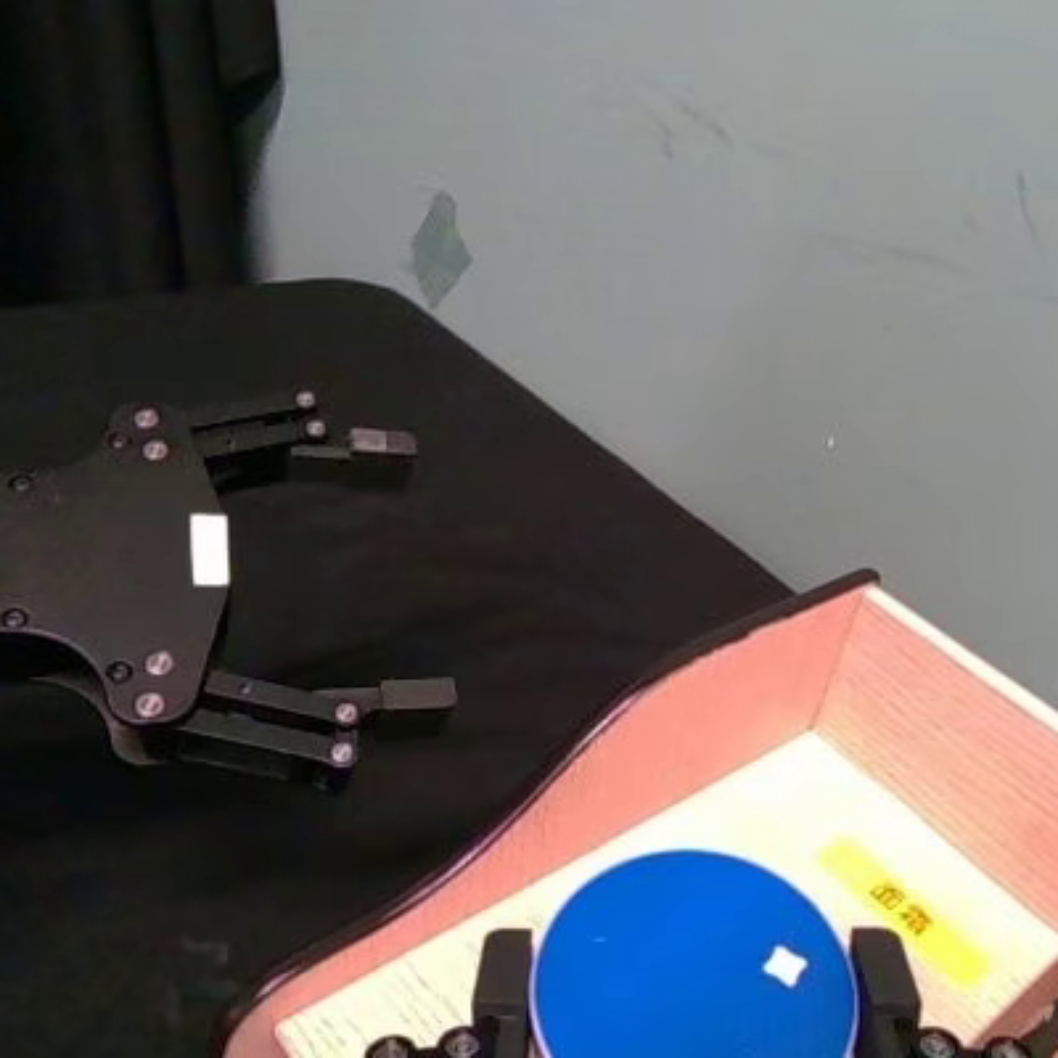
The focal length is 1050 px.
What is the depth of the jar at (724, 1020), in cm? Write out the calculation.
Real size ~ 4.5 cm
Endpoints: (532, 1020), (855, 1020)
Size in pixels = 855 - 532 = 323 px
Distance = focal length * real size / size in pixels = 1050 * 4.5 / 323 = 14.6 cm
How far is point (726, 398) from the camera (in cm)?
53.1
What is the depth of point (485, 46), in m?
0.58
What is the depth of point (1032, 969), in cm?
26.1
